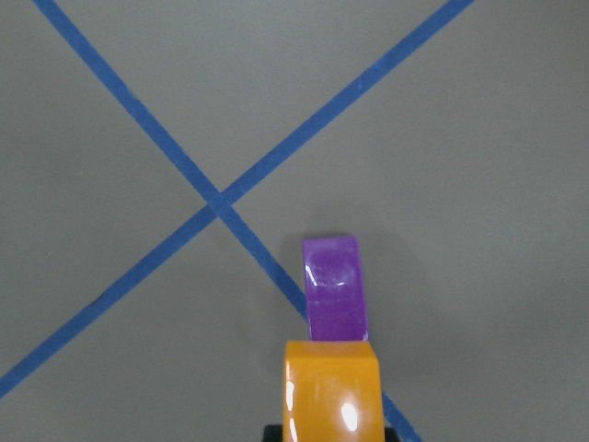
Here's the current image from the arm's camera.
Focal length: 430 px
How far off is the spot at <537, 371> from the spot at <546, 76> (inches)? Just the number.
6.9

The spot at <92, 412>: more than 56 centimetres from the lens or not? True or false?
False

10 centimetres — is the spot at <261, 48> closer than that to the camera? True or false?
False

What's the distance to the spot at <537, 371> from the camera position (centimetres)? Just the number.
25.4

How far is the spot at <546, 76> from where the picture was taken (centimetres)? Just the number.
24.9

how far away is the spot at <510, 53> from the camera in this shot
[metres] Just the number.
0.249

